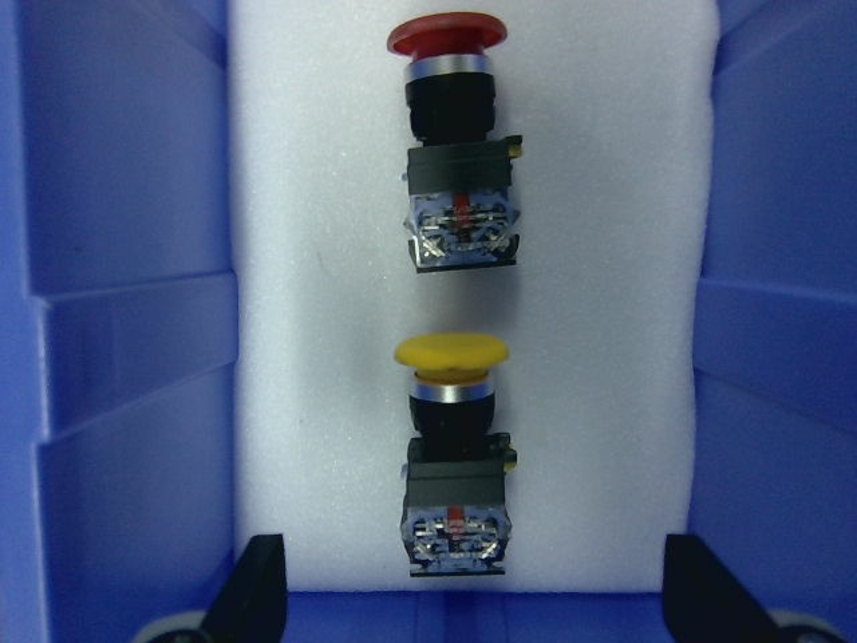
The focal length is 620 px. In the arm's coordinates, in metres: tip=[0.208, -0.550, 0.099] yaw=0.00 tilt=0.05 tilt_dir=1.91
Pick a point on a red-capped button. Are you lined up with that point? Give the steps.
Red-capped button: at (462, 32)
Spot straight below the gripper: (473, 490)
Gap right in the image ≈ -0.001 m
Gap up in the image ≈ 0.143 m
Image right, in the arm's axes = (cos(yaw), sin(yaw)) = (cos(0.00), sin(0.00)) = (1.000, 0.000)
Image up, in the arm's axes = (-sin(yaw), cos(yaw)) = (0.000, 1.000)
Move = gap right × image right + gap up × image up = -0.001 × (1.000, 0.000) + 0.143 × (0.000, 1.000) = (-0.001, 0.143) m
Goal = tip + move = (0.208, -0.550) + (-0.001, 0.143) = (0.207, -0.407) m
Distance to move = √((-0.001)² + 0.143²) = 0.143 m
Lined up (within 0.02 m)? 0.143 ≥ 0.02, so no
